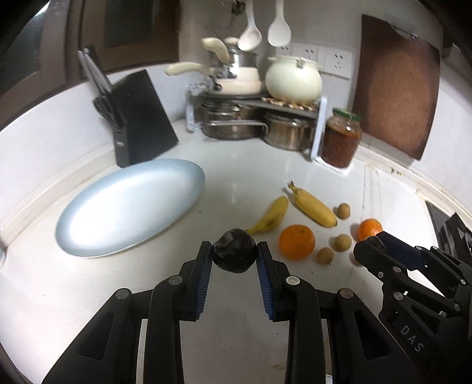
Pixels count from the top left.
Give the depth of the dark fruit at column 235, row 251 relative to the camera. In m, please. about 0.108 m
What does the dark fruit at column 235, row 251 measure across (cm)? about 2.8 cm
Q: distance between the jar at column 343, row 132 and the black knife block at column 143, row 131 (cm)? about 46.9 cm
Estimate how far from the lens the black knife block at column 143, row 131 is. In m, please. about 0.365 m
